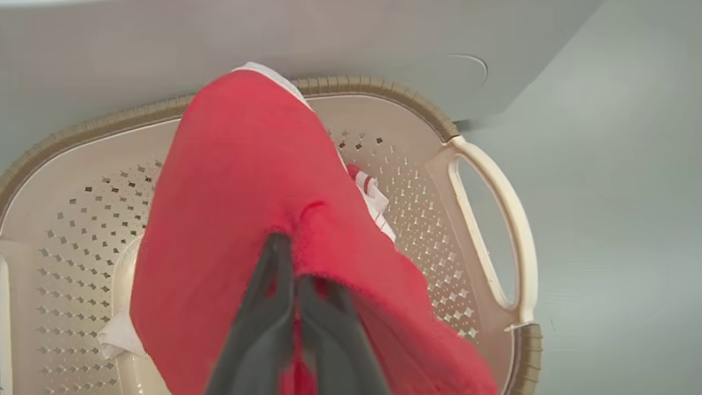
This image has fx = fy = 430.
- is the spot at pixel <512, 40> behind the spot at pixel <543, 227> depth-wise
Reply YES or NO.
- NO.
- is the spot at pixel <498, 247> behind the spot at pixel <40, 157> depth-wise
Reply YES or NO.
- YES.
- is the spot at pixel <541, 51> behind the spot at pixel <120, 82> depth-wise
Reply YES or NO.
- YES.
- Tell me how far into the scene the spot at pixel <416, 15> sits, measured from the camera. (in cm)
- Looks like 22.6 cm.
